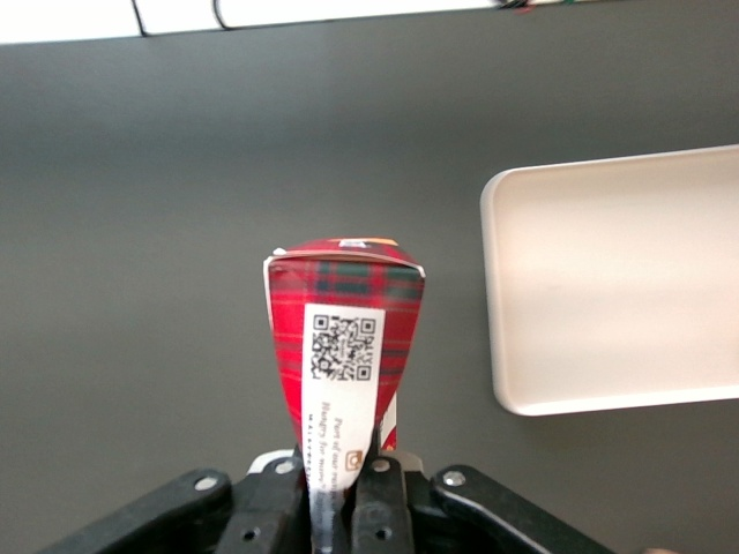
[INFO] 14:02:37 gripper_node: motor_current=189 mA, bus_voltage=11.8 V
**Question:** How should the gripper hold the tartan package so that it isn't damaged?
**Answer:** Grip it gently but securely by its sides, so that the packaging isn't crushed.

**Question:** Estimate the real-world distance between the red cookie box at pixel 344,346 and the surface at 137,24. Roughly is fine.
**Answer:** About 535 millimetres.

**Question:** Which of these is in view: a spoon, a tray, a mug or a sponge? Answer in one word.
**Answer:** Tray

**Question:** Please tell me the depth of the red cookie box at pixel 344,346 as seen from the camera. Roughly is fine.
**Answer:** About 107 millimetres.

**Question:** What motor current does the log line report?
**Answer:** 189 mA

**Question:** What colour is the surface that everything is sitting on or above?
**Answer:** The surface is dark grey.

